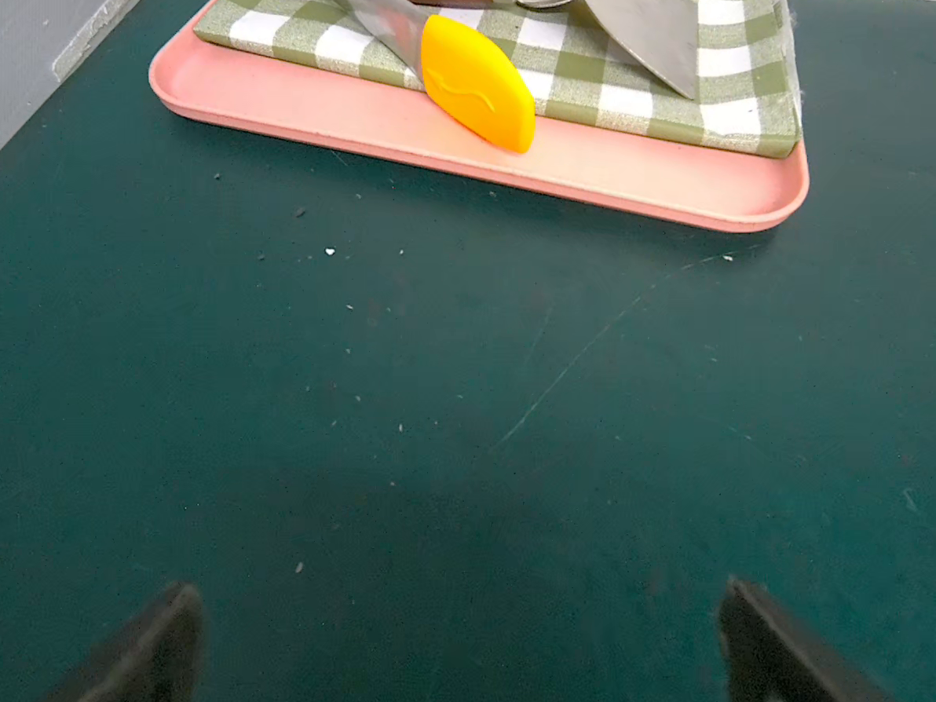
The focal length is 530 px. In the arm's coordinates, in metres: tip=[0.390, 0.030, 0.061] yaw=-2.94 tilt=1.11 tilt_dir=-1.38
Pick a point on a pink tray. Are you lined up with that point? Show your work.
Pink tray: at (680, 183)
Spot straight below the gripper: (459, 655)
Error right in the image ~ 0.094 m
Error up in the image ~ 0.160 m
Image right, in the arm's axes = (cos(yaw), sin(yaw)) = (cos(-2.94), sin(-2.94)) = (-0.980, -0.200)
Image up, in the arm's axes = (-sin(yaw), cos(yaw)) = (0.200, -0.980)
Move = error right * image right + error up * image up = 0.094 * (-0.980, -0.200) + 0.160 * (0.200, -0.980) = (-0.060, -0.176) m
Target = tip + move = (0.390, 0.030) + (-0.060, -0.176) = (0.330, -0.146) m
Distance to move = sqrt((-0.060)**2 + (-0.176)**2) = 0.186 m
Lined up (within 0.02 m)? 0.186 >= 0.02, so no
